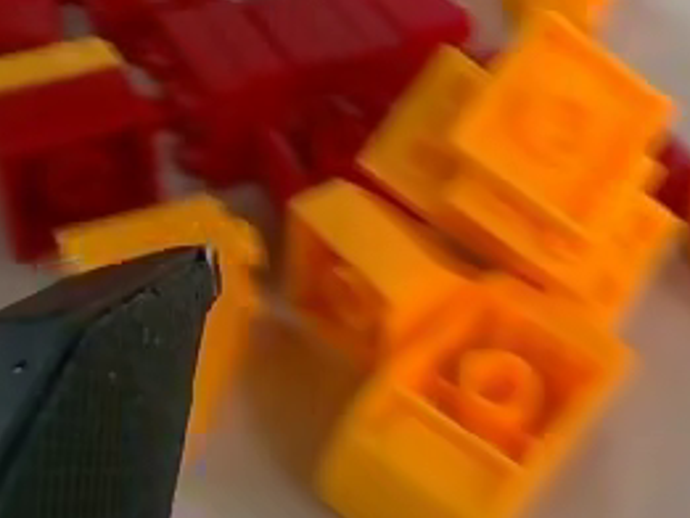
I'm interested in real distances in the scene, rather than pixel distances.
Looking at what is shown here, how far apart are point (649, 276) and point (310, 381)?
3.19 inches

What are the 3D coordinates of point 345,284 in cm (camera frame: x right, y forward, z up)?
(0.0, 19.7, -0.5)

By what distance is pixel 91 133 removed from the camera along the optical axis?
0.207 m

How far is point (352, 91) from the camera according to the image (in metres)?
0.239

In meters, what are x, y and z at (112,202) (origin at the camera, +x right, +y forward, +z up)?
(-0.046, 0.220, 0.012)

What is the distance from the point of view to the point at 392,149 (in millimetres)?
212

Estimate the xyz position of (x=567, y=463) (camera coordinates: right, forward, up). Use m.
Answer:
(0.042, 0.195, -0.039)

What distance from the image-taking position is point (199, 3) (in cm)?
24.7

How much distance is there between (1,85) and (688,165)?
0.148 metres

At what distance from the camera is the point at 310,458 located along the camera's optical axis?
0.638 feet

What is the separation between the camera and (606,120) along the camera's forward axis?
205 millimetres

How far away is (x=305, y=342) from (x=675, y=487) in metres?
0.078

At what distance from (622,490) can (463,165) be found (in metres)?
0.069

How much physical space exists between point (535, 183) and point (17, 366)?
13.5 centimetres

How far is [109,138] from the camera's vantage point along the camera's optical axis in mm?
209

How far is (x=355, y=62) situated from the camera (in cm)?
23.4

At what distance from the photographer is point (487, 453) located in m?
0.172
